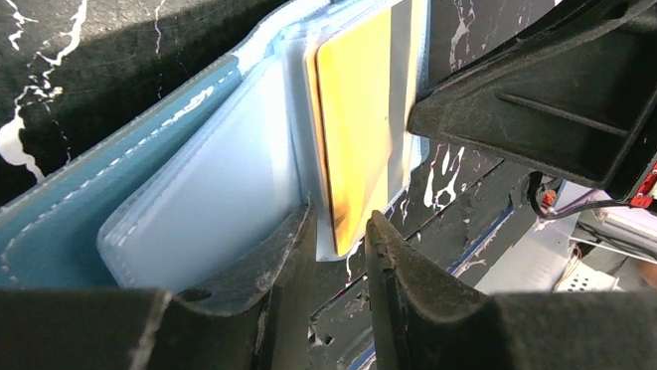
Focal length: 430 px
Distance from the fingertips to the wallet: 41 mm.
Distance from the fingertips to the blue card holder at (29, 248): 89 mm.
